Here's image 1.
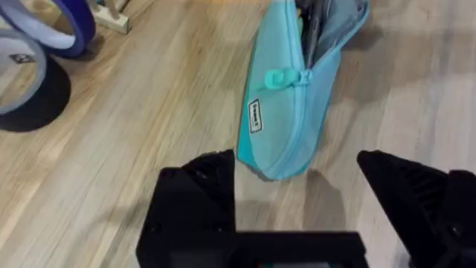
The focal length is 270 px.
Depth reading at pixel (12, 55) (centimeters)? 29.3 cm
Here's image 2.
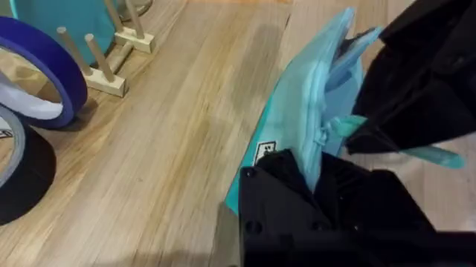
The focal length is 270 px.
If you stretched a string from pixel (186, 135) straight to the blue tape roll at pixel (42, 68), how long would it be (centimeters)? 13.0 cm
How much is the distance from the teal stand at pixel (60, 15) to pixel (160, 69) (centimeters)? 10.4 cm
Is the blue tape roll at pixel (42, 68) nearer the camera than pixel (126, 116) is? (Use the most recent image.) yep
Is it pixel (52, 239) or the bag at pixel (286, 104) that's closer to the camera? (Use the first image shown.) the bag at pixel (286, 104)
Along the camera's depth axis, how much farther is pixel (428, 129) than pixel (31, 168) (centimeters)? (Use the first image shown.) 5.4 cm
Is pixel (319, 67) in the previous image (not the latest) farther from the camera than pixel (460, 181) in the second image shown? nope
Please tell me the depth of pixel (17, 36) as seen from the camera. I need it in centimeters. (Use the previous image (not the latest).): 26.4 cm
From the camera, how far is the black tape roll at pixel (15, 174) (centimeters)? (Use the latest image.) 20.2 cm
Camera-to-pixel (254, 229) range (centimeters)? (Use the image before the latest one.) 28.1 cm
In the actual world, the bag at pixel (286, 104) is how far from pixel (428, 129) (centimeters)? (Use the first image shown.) 22.1 cm
